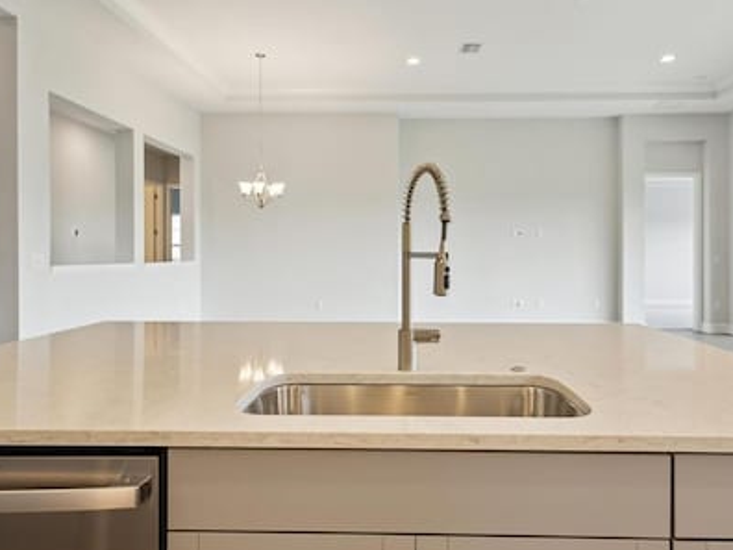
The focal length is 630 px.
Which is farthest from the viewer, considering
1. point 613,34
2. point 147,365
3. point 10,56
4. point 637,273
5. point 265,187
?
point 637,273

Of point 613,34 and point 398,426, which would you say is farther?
point 613,34

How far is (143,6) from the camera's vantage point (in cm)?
487

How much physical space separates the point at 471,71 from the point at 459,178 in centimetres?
211

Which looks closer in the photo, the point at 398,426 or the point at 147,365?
the point at 398,426

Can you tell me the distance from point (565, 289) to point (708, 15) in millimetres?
4163

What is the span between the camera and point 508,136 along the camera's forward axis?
8401 mm

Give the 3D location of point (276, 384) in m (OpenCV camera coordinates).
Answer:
(-0.20, 0.24, 1.43)

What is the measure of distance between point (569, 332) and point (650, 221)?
10.4 metres

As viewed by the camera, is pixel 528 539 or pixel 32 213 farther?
pixel 32 213

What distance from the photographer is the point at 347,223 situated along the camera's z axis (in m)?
8.01

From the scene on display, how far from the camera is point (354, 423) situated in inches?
39.7

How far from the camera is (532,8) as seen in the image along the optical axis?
475 cm

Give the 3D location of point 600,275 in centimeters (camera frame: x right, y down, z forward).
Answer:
(315, 0, 833)

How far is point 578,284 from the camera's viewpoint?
27.5 feet

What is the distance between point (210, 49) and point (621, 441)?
229 inches

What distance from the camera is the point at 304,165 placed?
26.4 ft

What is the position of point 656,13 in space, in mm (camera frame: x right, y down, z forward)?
(2300, -2071, 4858)

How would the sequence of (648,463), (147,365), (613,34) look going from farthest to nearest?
(613,34) → (147,365) → (648,463)

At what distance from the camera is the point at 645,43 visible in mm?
5570

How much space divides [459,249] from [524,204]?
107cm

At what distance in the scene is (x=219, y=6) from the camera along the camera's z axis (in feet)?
16.0

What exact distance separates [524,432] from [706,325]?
8352 millimetres
